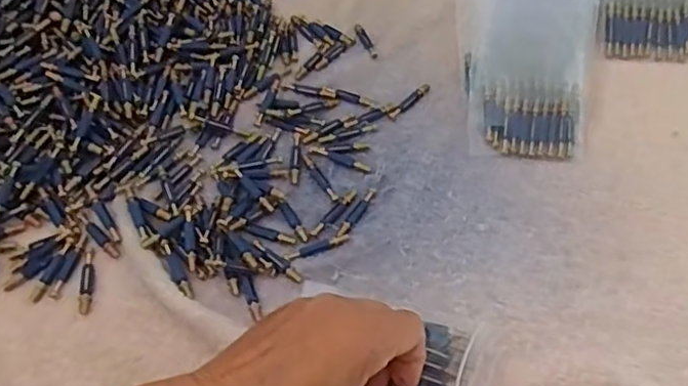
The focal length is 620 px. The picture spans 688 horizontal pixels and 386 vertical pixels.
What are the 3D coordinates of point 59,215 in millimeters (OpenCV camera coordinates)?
(-171, 13, 391)

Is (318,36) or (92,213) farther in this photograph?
(318,36)

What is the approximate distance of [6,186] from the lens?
397 millimetres

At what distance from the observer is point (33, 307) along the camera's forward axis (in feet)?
1.199

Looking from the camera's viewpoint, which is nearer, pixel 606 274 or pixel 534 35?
pixel 606 274

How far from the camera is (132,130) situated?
421 millimetres

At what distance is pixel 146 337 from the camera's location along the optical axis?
353 mm

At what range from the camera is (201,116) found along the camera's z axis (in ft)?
1.408

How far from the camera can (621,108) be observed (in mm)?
422

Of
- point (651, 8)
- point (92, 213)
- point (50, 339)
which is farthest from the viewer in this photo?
point (651, 8)

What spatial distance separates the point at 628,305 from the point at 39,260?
342 mm

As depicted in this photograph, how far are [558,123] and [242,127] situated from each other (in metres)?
0.213

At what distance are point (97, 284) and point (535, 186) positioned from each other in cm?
27.1

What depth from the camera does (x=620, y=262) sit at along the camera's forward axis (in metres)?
0.362

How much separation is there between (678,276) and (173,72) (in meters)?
0.357

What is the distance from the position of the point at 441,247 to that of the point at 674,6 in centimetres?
26.7

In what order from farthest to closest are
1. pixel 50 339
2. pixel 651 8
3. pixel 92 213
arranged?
pixel 651 8 → pixel 92 213 → pixel 50 339

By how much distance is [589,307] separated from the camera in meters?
0.350

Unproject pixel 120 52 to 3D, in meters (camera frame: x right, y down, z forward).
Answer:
(-0.156, -0.099, 0.447)

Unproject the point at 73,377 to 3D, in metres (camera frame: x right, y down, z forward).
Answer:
(-0.144, 0.099, 0.348)

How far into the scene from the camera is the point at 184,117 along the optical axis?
0.430m

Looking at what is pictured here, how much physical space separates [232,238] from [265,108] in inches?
4.00

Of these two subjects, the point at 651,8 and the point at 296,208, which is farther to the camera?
the point at 651,8
